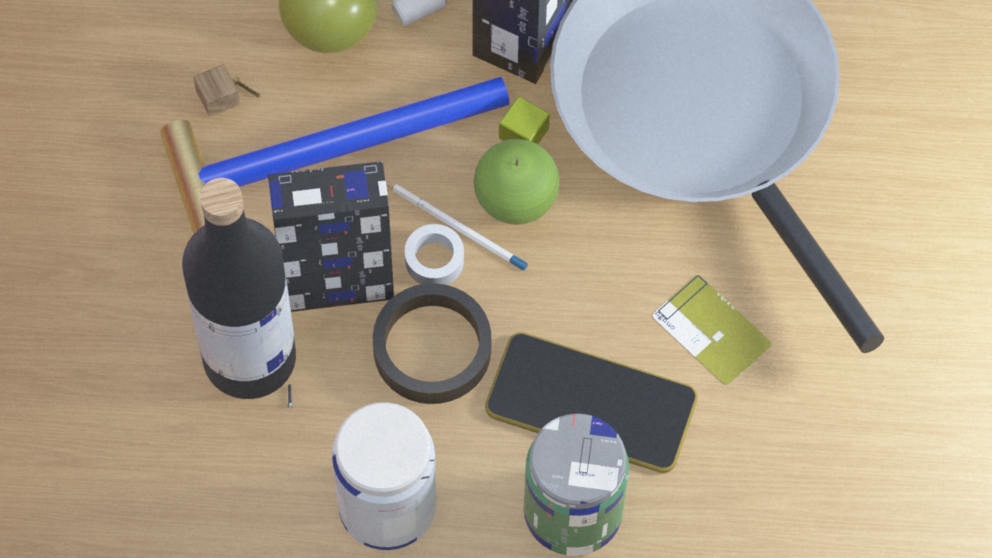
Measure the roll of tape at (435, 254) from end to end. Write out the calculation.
Actual size ≈ 4.8 cm
Opposite edges: (404, 254), (463, 254)
Size in the image = 463 - 404 = 59 px
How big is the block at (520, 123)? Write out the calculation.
Actual size ≈ 3.7 cm
Opposite edges: (504, 114), (543, 136)
Size in the image = √((543 - 504)² + (136 - 114)²) = 45 px
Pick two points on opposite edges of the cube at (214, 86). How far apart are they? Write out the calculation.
Actual size ≈ 3.5 cm
Opposite edges: (208, 71), (225, 110)
Size in the image = √((225 - 208)² + (110 - 71)²) = 43 px
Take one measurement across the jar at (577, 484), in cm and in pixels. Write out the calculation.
Actual size ≈ 7.8 cm
Opposite edges: (524, 482), (626, 487)
Size in the image = √((626 - 524)² + (487 - 482)²) = 102 px
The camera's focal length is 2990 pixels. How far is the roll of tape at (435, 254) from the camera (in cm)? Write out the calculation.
Distance from the camera = focal length × actual size / size in the image = 2990 × 4.8 / 59 = 243.3 cm
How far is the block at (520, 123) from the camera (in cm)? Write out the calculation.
Distance from the camera = focal length × actual size / size in the image = 2990 × 3.7 / 45 = 245.8 cm
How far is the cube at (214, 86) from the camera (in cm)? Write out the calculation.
Distance from the camera = focal length × actual size / size in the image = 2990 × 3.5 / 43 = 243.4 cm
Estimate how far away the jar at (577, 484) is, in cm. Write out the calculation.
Distance from the camera = focal length × actual size / size in the image = 2990 × 7.8 / 102 = 228.6 cm
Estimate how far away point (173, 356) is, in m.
2.419
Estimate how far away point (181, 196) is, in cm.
245.9
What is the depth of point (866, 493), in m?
2.376
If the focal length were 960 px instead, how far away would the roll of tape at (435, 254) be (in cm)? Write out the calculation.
Distance from the camera = focal length × actual size / size in the image = 960 × 4.8 / 59 = 78.1 cm
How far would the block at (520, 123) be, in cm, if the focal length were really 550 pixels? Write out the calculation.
Distance from the camera = focal length × actual size / size in the image = 550 × 3.7 / 45 = 45.2 cm
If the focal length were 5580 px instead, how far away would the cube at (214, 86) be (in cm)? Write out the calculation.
Distance from the camera = focal length × actual size / size in the image = 5580 × 3.5 / 43 = 454.2 cm
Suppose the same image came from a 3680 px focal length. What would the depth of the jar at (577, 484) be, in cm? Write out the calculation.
Distance from the camera = focal length × actual size / size in the image = 3680 × 7.8 / 102 = 281.4 cm
